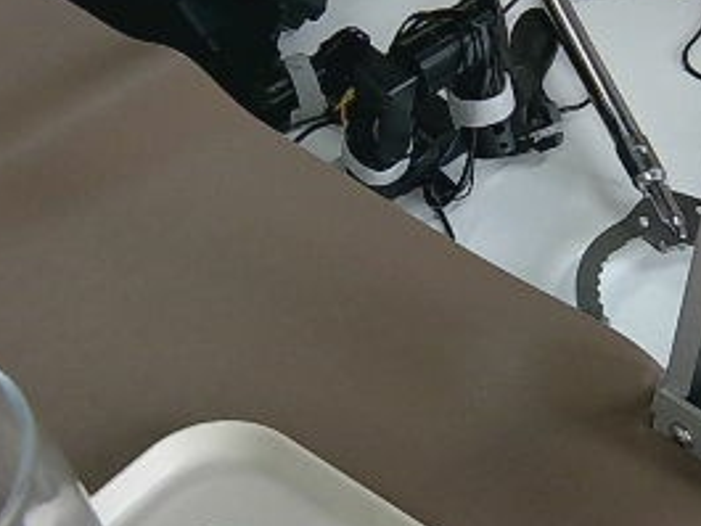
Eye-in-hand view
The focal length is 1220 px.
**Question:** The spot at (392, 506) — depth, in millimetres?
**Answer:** 430 millimetres

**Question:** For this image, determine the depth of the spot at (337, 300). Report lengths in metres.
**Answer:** 0.523 metres

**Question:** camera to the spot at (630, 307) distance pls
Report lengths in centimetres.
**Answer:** 65.2 centimetres

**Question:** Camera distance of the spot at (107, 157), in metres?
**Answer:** 0.598 metres

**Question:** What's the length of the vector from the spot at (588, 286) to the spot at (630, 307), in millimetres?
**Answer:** 26 millimetres

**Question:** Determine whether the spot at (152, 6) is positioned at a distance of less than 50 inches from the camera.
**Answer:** Yes

